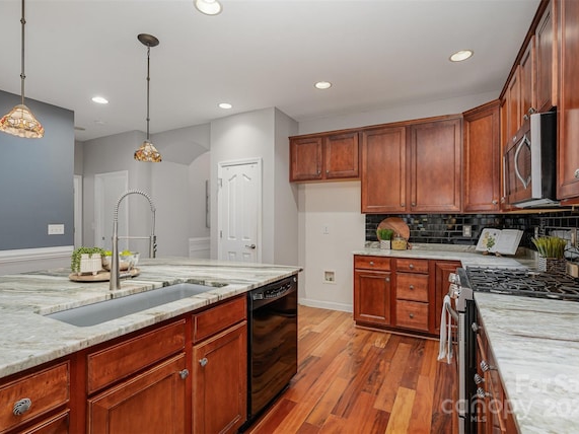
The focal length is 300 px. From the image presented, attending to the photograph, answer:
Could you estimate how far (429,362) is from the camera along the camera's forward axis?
265 cm

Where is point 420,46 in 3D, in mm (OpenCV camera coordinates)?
(1057, -1378, 2388)

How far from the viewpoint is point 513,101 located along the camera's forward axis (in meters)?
2.26

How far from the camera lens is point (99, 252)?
1.88 m

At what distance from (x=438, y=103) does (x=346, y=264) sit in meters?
2.30

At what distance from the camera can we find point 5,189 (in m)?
3.41

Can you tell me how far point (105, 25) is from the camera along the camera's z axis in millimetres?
2209

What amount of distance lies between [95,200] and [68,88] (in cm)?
264

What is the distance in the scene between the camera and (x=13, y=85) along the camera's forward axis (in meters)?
3.26

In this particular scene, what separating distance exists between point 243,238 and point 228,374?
7.95 ft

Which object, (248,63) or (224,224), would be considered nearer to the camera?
(248,63)

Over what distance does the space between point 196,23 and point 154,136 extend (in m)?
3.29

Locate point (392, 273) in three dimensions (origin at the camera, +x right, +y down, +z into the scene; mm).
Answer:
(1134, 614, 3246)

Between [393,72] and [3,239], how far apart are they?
14.8 ft

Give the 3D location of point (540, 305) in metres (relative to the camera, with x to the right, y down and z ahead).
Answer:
(1.15, 0.40, 1.34)

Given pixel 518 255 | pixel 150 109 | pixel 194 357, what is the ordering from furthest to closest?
pixel 150 109 → pixel 518 255 → pixel 194 357

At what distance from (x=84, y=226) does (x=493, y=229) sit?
6535 mm

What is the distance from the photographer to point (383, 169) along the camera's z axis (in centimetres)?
356

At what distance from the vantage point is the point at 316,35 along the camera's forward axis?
2.27m

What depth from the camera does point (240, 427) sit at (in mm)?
1789

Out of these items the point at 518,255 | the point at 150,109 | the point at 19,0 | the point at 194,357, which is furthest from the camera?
the point at 150,109

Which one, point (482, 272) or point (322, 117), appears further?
point (322, 117)
